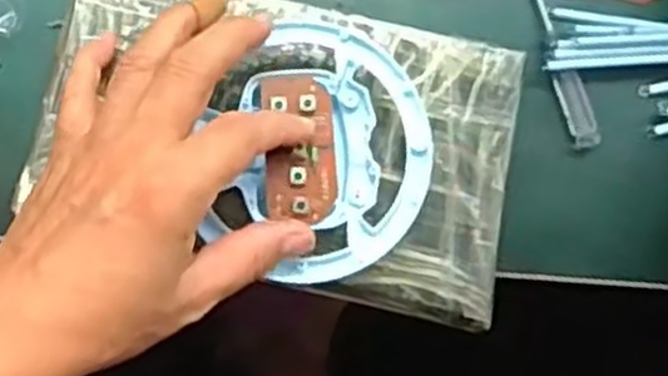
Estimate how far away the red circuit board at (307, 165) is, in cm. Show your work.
Edges: (304, 73), (311, 227)
Real size ≈ 6.4 cm
Size in pixels = √((311 − 304)² + (227 − 73)²) = 154 px
Focal length ≈ 900 px
Distance from the camera = focal length × real size / size in pixels = 900 × 6.4 / 154 = 37.4 cm
